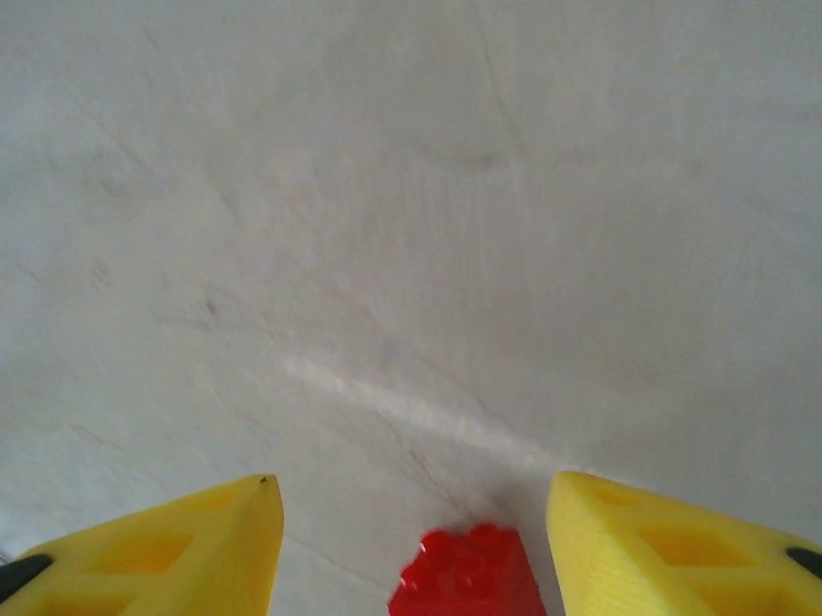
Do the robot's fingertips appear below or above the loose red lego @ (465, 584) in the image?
above

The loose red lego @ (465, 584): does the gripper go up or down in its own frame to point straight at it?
down

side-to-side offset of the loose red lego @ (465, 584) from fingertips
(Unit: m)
0.014 m to the right

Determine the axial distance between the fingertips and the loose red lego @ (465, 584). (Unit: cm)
1.9 cm

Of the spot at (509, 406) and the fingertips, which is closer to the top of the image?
the spot at (509, 406)

